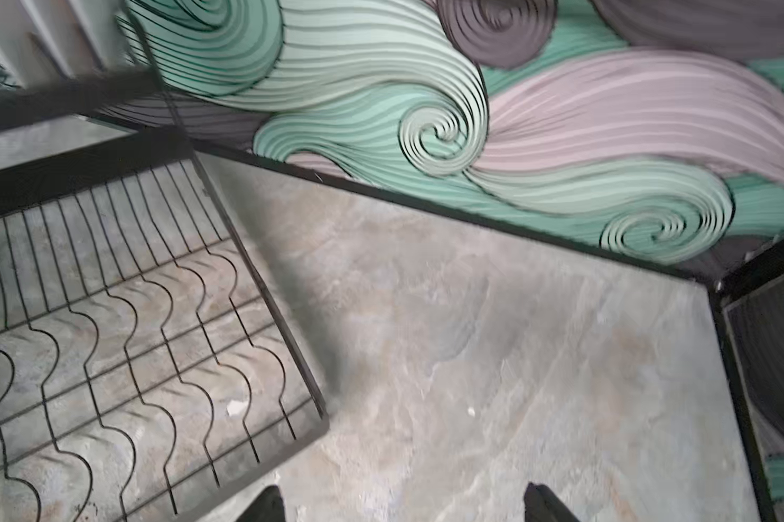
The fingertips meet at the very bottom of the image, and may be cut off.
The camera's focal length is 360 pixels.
Compute the lateral displacement of the dish rack at [99, 345] from the center of the fingertips.
1) left 314 mm
2) right 314 mm

1

Along the gripper's forward direction, how far do the fingertips have left to the dish rack at [99, 345]?
1) 248 mm
2) 372 mm

1

